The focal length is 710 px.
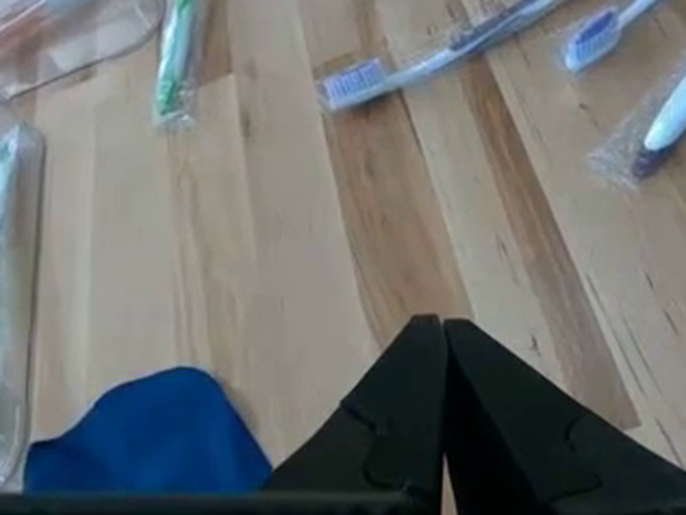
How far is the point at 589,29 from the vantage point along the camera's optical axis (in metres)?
0.316

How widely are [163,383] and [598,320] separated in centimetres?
18.3

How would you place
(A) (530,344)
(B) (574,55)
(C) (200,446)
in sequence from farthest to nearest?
(B) (574,55), (C) (200,446), (A) (530,344)

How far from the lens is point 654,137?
280mm

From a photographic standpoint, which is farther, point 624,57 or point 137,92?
point 137,92

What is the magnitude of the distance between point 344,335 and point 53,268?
6.73 inches

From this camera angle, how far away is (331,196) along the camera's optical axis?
1.087ft

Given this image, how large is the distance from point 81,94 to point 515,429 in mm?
422

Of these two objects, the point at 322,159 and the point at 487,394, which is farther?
the point at 322,159

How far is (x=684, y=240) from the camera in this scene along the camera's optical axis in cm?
26.2

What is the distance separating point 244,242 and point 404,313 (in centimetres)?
9.1

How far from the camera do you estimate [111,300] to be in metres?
0.346

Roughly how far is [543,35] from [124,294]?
0.239m

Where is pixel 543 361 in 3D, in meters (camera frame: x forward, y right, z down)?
(0.260, 0.075, 0.039)

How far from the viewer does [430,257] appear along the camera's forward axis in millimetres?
297

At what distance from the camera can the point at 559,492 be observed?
59mm

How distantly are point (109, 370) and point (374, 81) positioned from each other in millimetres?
187

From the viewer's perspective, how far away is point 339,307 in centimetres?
30.1

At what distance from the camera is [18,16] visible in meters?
0.498

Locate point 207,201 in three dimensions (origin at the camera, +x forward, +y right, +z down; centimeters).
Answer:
(35.7, -6.8, -2.9)

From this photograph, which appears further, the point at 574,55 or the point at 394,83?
the point at 394,83

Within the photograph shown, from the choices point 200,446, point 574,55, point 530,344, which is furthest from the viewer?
point 574,55

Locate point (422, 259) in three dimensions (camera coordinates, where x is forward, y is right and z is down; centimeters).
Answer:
(29.8, 3.4, 0.1)
